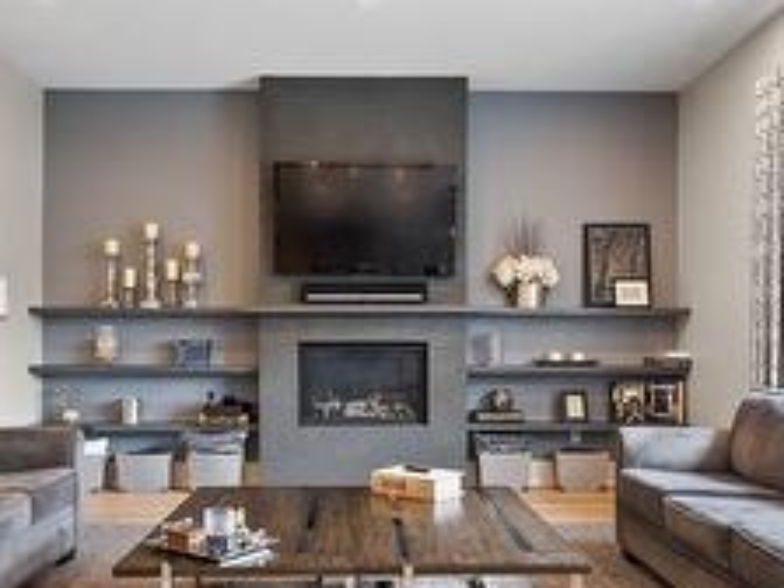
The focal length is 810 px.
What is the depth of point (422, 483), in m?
3.34
